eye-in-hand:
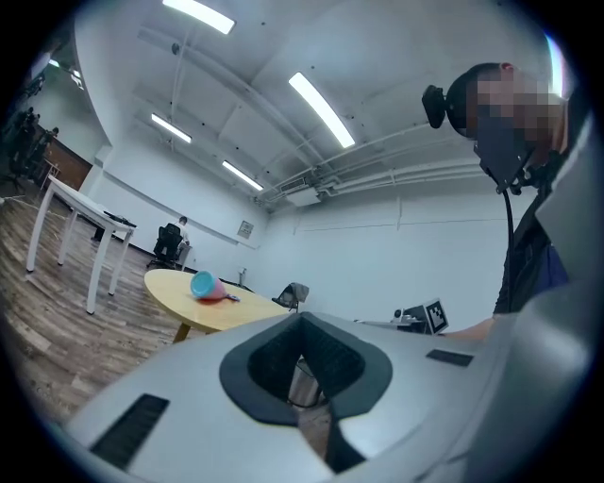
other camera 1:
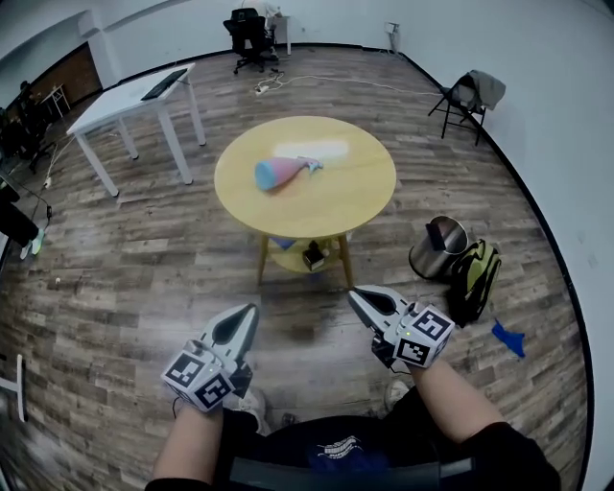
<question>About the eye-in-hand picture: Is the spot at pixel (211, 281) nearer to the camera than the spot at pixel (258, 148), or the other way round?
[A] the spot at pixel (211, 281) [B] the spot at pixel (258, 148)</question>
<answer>A</answer>
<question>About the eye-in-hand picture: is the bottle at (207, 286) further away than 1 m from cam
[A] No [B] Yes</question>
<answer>A</answer>
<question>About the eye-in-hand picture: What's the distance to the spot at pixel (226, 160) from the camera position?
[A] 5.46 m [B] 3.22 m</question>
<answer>B</answer>
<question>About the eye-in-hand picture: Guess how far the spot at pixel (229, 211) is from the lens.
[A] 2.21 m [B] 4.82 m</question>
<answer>B</answer>
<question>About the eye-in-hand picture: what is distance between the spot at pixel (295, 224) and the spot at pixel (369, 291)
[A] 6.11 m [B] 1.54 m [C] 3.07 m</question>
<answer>C</answer>
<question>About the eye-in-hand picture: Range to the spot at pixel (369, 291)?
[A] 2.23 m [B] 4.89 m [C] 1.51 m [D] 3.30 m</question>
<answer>A</answer>
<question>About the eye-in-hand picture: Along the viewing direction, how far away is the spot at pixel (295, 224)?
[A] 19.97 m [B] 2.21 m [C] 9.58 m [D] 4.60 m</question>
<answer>D</answer>
